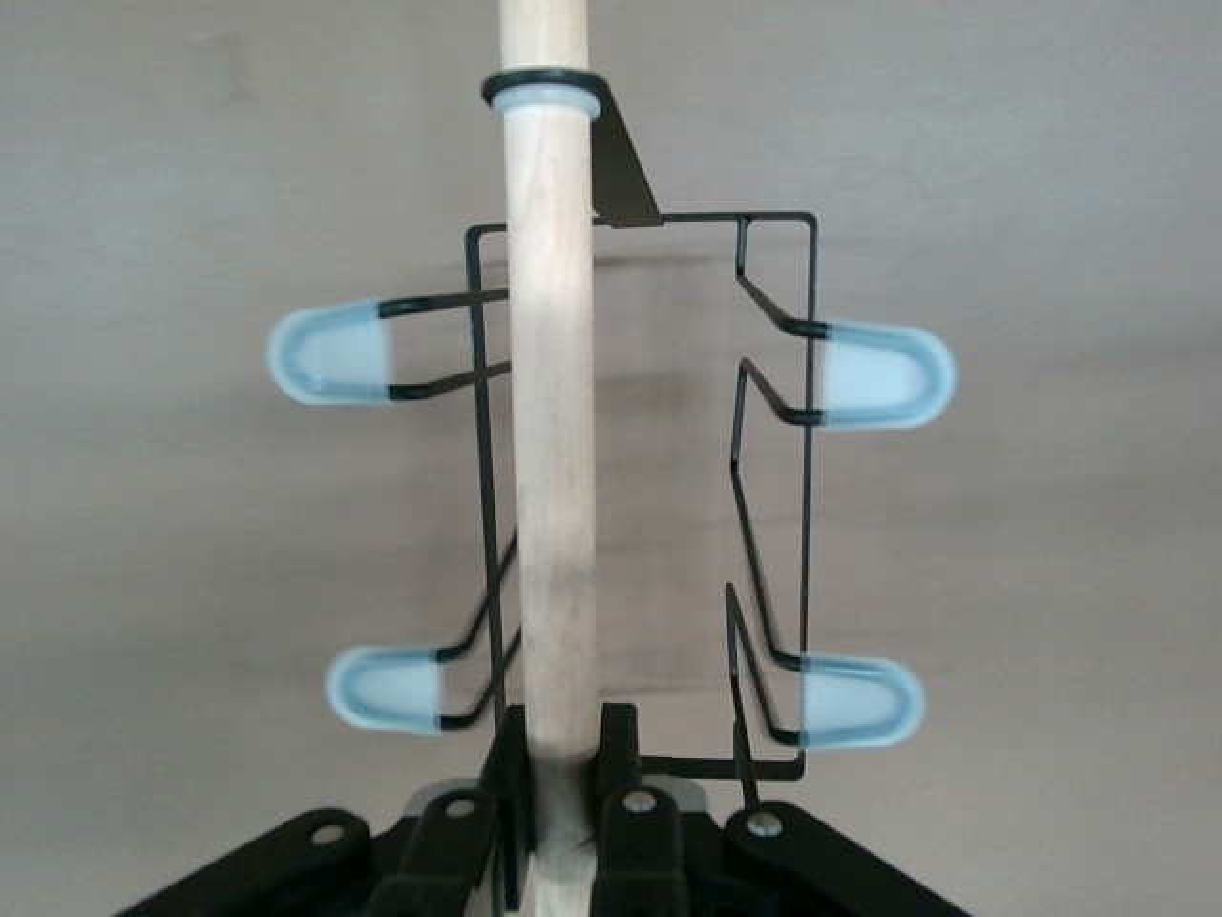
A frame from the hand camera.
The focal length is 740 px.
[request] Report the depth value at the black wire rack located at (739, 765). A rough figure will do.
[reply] 40 cm
